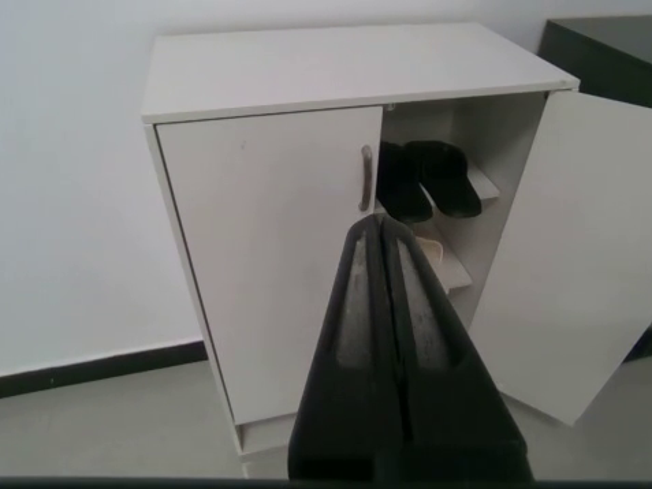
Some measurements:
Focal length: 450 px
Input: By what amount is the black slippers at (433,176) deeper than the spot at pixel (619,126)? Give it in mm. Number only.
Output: 221
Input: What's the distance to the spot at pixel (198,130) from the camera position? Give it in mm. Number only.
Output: 497
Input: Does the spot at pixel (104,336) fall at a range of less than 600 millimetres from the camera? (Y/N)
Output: N
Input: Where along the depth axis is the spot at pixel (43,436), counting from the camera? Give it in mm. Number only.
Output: 1065
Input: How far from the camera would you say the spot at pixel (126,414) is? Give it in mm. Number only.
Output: 1102
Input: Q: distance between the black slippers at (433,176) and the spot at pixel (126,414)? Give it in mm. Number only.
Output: 912
